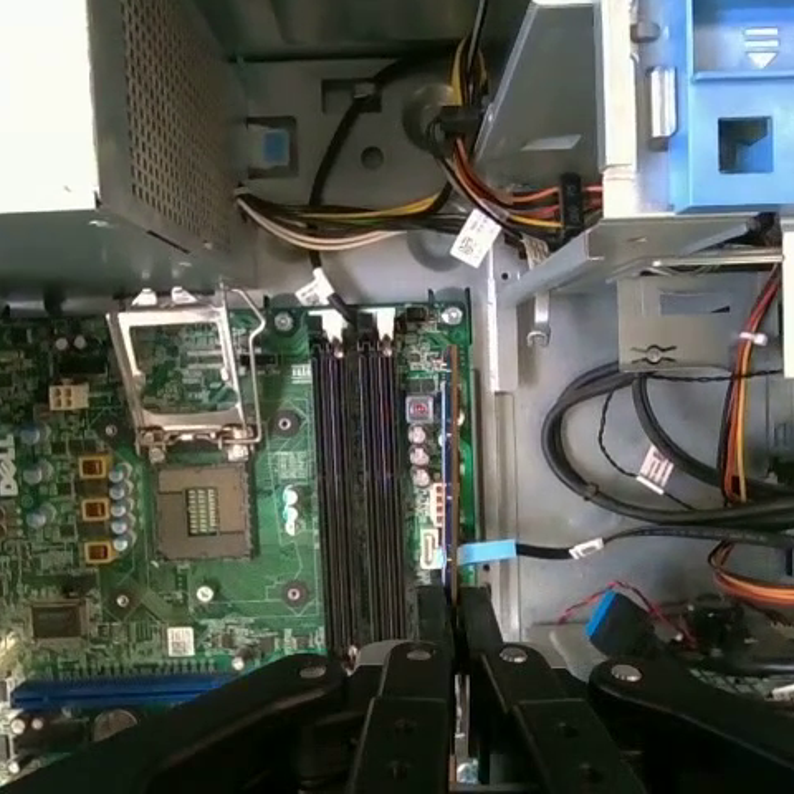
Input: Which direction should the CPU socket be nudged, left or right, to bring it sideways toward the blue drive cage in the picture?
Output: right
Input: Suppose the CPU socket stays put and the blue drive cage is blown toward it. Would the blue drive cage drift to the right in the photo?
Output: no
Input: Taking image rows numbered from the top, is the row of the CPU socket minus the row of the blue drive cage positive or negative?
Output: positive
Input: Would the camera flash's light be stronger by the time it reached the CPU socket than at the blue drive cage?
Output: no
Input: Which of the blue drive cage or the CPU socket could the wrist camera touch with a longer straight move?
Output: the CPU socket
